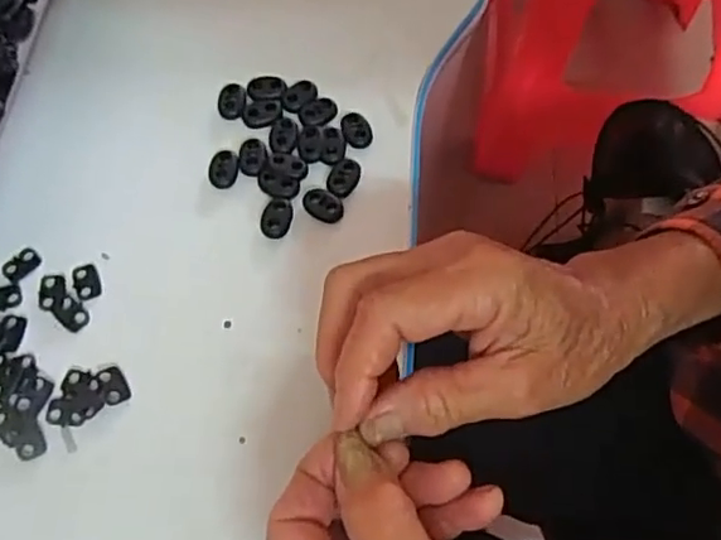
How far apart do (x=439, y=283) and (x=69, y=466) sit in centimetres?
18.5

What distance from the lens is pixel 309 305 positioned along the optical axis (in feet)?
1.142

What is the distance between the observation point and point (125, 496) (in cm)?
30.9

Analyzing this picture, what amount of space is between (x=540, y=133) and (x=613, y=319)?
0.824 m

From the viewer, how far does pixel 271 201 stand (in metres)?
0.368

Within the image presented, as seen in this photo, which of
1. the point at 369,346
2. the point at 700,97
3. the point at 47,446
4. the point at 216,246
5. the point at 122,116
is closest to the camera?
the point at 369,346

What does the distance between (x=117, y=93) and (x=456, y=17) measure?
0.666 ft

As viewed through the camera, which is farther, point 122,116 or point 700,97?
point 700,97

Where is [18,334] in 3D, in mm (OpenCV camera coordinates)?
(-161, 31, 341)

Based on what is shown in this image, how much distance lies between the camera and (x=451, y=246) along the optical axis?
0.886 feet

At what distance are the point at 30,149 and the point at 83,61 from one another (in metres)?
0.066

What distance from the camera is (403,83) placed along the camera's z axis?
15.64 inches

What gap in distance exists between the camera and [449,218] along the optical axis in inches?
45.92

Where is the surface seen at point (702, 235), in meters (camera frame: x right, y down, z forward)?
(0.150, -0.015, 0.317)

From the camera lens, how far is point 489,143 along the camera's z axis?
107.2cm

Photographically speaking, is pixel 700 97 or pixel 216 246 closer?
pixel 216 246

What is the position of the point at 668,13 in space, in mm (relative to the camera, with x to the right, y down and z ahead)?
(554, -461, 1300)

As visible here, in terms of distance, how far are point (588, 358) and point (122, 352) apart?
207mm

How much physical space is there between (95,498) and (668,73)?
1.301 meters

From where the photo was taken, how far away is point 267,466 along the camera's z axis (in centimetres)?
31.5

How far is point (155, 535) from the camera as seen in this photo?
30.2cm

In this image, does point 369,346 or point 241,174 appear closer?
point 369,346

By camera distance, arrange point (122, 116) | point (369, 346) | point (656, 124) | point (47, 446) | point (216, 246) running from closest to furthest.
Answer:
point (369, 346)
point (47, 446)
point (216, 246)
point (122, 116)
point (656, 124)
